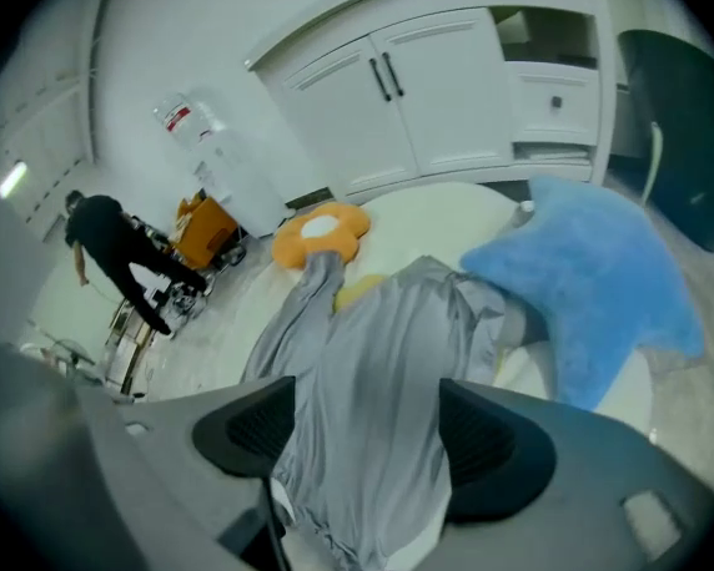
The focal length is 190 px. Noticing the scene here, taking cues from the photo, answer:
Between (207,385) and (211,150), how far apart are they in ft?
4.63

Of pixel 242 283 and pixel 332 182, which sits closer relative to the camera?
pixel 332 182

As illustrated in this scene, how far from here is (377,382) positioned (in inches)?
8.45

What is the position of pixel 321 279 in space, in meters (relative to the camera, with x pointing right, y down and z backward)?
(-0.084, -0.013, -0.439)

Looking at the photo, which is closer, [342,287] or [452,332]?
[452,332]

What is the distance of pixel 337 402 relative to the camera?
22.9cm

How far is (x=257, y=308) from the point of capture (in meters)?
0.46

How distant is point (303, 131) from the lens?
50.9cm

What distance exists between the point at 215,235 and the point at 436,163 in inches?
67.93

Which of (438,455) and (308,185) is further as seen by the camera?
(308,185)

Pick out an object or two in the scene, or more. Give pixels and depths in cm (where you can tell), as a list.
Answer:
- shorts [366,393]: 21.4 cm
- person [115,257]

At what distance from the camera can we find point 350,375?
0.24 meters

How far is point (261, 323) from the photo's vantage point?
42.3cm

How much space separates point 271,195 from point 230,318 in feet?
3.16

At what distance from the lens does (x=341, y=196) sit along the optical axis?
0.71m

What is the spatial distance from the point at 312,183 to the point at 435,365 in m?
1.36

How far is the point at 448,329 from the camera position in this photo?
222 mm

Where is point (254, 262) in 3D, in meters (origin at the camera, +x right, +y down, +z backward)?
(-0.761, -0.172, -1.299)
